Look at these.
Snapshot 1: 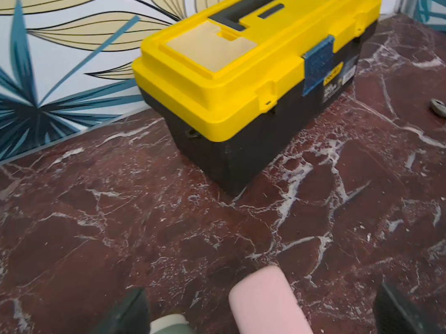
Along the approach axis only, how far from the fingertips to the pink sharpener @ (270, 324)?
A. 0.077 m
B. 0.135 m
A
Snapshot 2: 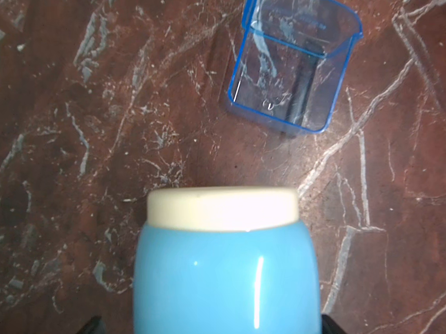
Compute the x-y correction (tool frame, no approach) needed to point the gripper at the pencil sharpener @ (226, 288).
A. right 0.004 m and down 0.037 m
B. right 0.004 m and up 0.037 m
B
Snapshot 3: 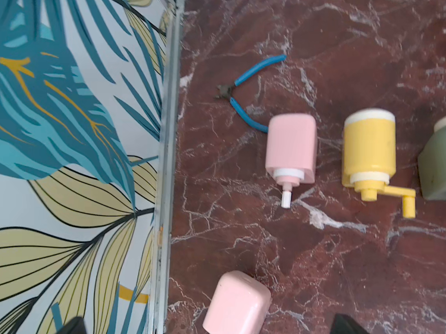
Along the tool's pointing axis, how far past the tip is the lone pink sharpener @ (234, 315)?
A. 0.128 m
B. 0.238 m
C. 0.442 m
A
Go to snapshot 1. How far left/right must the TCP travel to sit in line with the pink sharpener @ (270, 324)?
right 0.006 m
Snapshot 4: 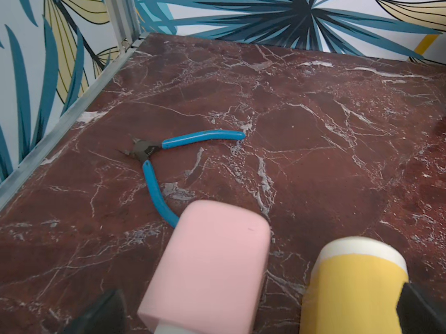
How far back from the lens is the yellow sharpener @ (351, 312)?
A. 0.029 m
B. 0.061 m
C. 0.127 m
C
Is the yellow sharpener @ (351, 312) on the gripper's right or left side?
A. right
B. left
A
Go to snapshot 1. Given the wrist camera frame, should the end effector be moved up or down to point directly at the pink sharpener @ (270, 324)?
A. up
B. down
B
